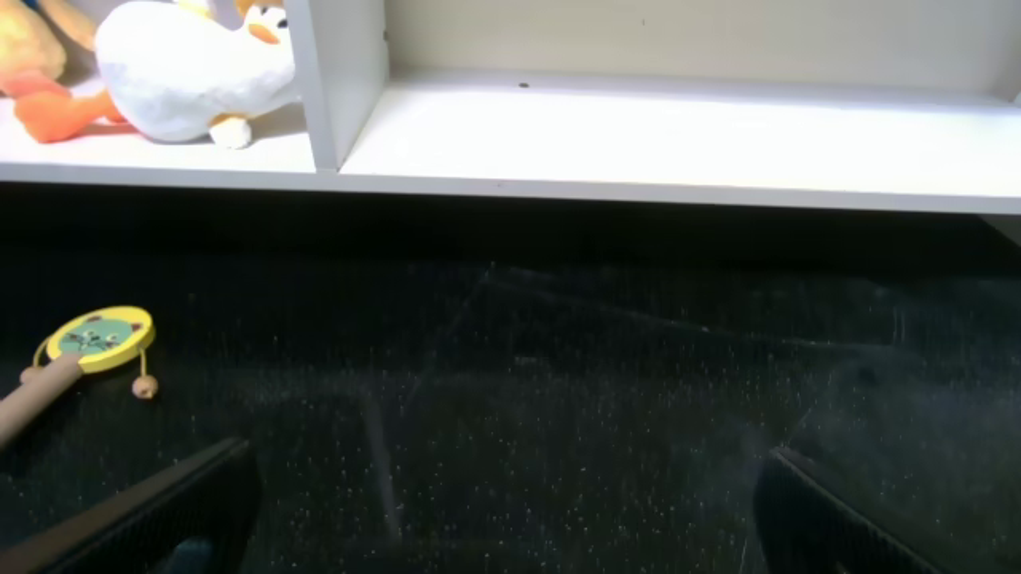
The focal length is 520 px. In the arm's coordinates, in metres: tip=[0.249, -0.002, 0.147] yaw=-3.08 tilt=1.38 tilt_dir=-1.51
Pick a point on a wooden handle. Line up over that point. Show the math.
Wooden handle: pixel (37, 393)
Going straight down, the gripper lands: below the image
Gap right in the image ≈ -0.234 m
Gap up in the image ≈ 0.107 m
Image right, in the arm's axes = (cos(yaw), sin(yaw)) = (cos(-3.08), sin(-3.08)) = (-0.998, -0.062)
Image up, in the arm's axes = (-sin(yaw), cos(yaw)) = (0.062, -0.998)
Move = gap right * image right + gap up * image up = -0.234 * (-0.998, -0.062) + 0.107 * (0.062, -0.998) = (0.240, -0.092) m
New position = tip + move = (0.249, -0.002) + (0.240, -0.092) = (0.489, -0.094) m
Length of the move = sqrt(0.240^2 + (-0.092)^2) = 0.257 m
Lined up before the move (within 0.02 m)? 0.257 >= 0.02, so no
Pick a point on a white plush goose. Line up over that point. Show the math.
White plush goose: pixel (193, 72)
Going straight down, the gripper lands: below the image
Gap right in the image ≈ -0.175 m
Gap up in the image ≈ 0.232 m
Image right, in the arm's axes = (cos(yaw), sin(yaw)) = (cos(-3.08), sin(-3.08)) = (-0.998, -0.062)
Image up, in the arm's axes = (-sin(yaw), cos(yaw)) = (0.062, -0.998)
Move = gap right * image right + gap up * image up = -0.175 * (-0.998, -0.062) + 0.232 * (0.062, -0.998) = (0.189, -0.221) m
New position = tip + move = (0.249, -0.002) + (0.189, -0.221) = (0.438, -0.223) m
Length of the move = sqrt(0.189^2 + (-0.221)^2) = 0.291 m
Lined up before the move (within 0.02 m)? 0.291 >= 0.02, so no
